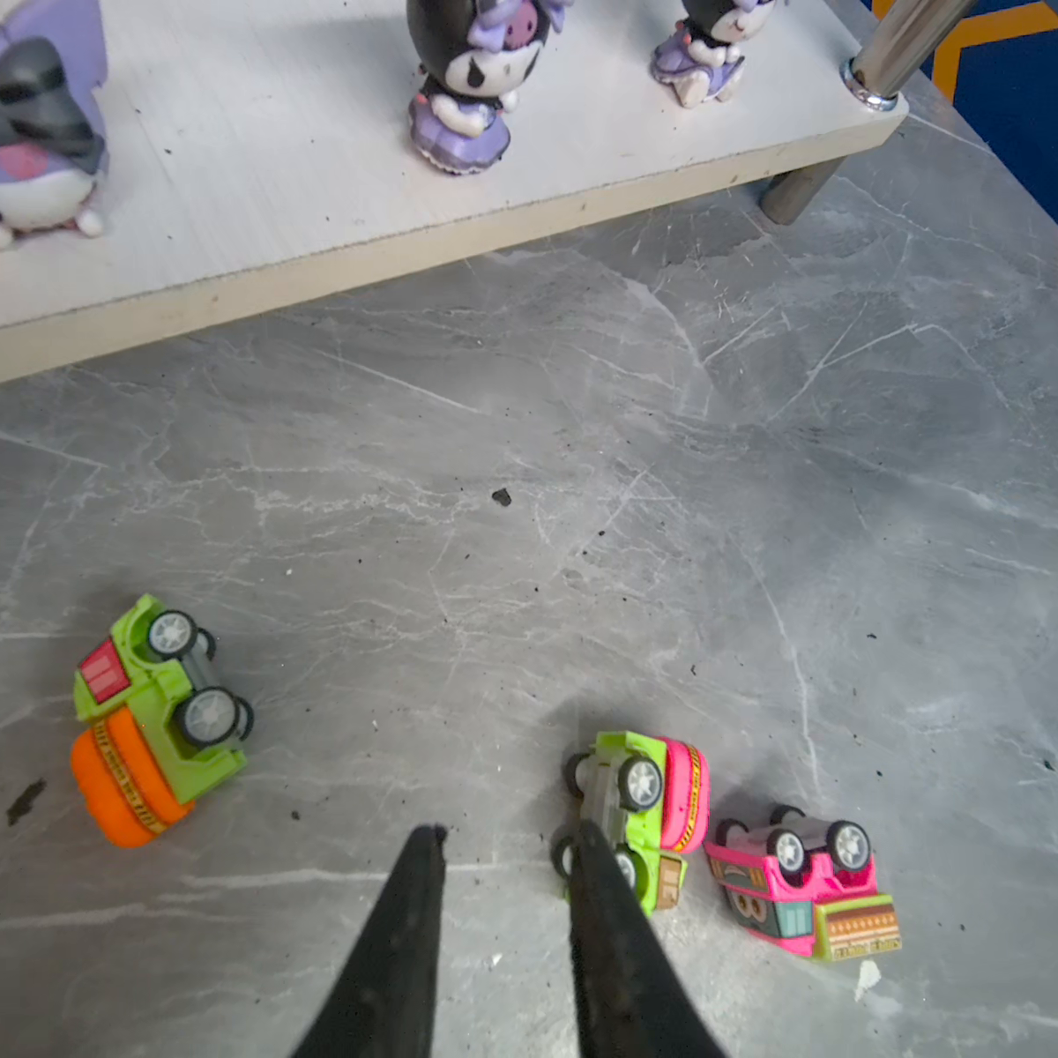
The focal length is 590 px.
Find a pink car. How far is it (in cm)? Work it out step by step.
Position in the image: (807, 897)
Endpoints: (729, 904), (875, 867)
Span in the image = √((875 − 729)² + (904 − 867)²) = 151 px
Physical span ≈ 4.6 cm
Distance from the camera = focal length × physical span ÷ span in the image = 590 × 4.6 ÷ 151 = 18.0 cm
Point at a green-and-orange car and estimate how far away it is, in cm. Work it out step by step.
Position in the image: (154, 751)
Endpoints: (90, 652), (206, 792)
Span in the image = √((206 − 90)² + (792 − 652)²) = 182 px
Physical span ≈ 4.3 cm
Distance from the camera = focal length × physical span ÷ span in the image = 590 × 4.3 ÷ 182 = 13.9 cm
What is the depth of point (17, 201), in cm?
11.6
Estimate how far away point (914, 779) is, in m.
0.228
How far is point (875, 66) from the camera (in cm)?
26.7
